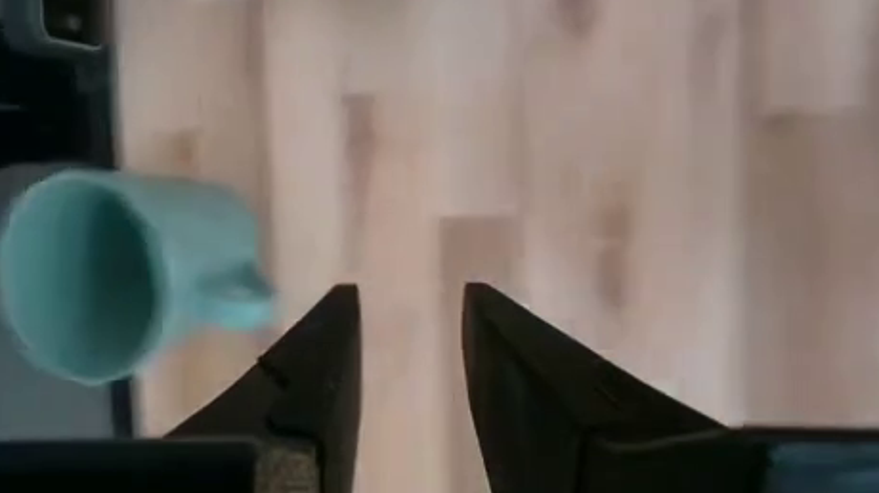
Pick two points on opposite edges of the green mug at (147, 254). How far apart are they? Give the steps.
Actual size ≈ 12.2 cm
Endpoints: (0, 308), (252, 216)
Size in pixels = √((252 - 0)² + (308 - 216)²) = 268 px
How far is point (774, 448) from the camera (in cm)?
3.7
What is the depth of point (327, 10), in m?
0.314
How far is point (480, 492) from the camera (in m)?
0.312
